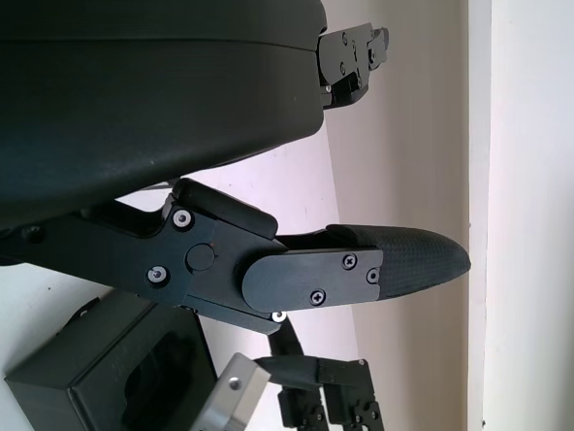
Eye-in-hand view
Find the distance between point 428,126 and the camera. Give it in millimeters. Estimated at 552 mm.
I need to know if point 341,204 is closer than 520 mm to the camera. No
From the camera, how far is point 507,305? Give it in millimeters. 651 mm or so.
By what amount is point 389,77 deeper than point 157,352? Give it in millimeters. It's 358 mm farther away.
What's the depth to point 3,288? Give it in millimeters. Approximately 155 mm.
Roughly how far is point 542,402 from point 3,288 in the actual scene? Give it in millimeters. That's roughly 884 mm.
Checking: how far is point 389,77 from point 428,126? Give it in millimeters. Roughly 92 mm.
